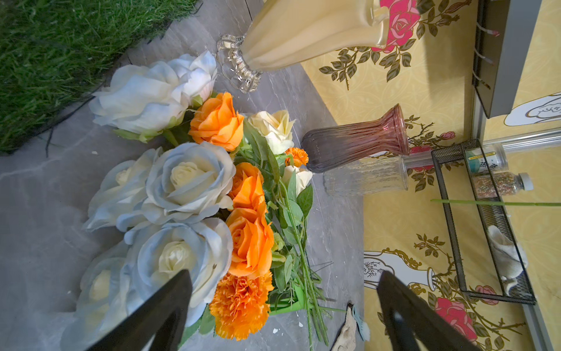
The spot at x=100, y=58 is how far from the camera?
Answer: 17.9 cm or so.
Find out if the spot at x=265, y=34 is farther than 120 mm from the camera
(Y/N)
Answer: Y.
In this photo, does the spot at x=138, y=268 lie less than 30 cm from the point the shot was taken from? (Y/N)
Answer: Y.
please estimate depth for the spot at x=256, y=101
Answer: 37.7 cm.
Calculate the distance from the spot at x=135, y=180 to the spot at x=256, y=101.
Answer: Somewhere around 26.7 cm.
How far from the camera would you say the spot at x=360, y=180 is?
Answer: Estimated at 50.2 cm.
